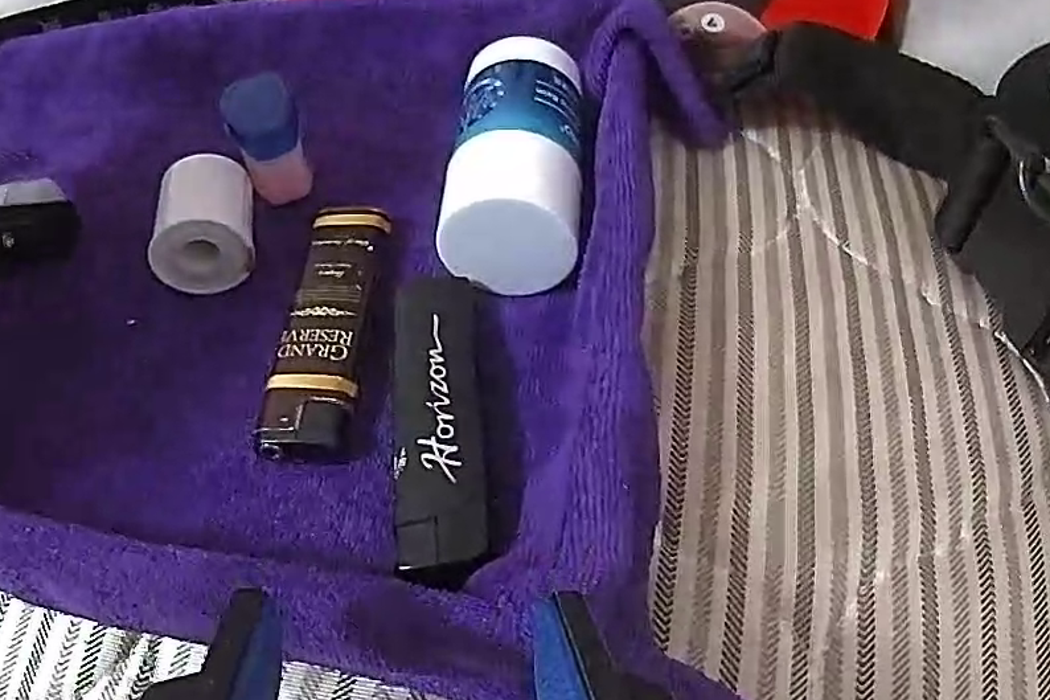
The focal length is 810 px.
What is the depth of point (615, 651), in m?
0.13
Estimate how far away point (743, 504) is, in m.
0.18
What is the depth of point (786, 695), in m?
0.15
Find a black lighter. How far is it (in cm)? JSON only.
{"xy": [444, 418], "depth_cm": 18.3}
